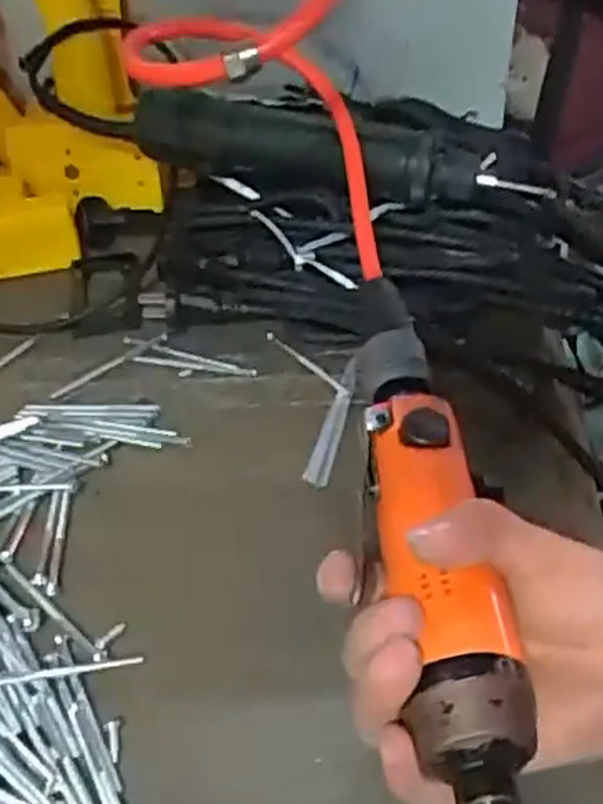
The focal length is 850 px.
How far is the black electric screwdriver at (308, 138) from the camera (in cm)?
52.2
